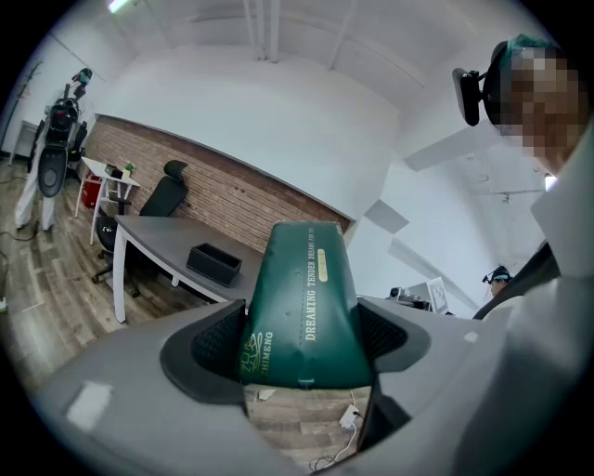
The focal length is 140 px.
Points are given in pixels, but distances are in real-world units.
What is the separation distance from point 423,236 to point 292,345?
74.47 inches

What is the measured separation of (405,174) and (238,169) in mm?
1538

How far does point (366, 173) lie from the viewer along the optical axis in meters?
1.19

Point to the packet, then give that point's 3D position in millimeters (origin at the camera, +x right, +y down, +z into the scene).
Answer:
(305, 288), at (5, 37, 92)

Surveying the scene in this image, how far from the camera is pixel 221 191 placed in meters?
1.19

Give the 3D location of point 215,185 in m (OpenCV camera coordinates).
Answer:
(-0.792, -0.473, 1.179)

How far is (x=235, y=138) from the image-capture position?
1.05 meters

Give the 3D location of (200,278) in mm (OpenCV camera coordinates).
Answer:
(-392, 172, 474)

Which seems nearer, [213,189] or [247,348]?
[247,348]

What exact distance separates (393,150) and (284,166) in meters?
1.20

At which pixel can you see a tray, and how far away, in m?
(214, 262), 0.505 m

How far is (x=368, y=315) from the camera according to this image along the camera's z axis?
0.07 meters

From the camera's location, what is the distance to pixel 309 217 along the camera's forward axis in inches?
51.46

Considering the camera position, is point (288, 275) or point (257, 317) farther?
point (288, 275)

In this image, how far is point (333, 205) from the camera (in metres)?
1.19

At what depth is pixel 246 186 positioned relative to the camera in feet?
3.99

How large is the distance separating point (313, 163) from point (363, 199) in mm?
563

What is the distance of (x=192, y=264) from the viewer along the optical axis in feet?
1.60

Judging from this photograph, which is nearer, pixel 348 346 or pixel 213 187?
pixel 348 346
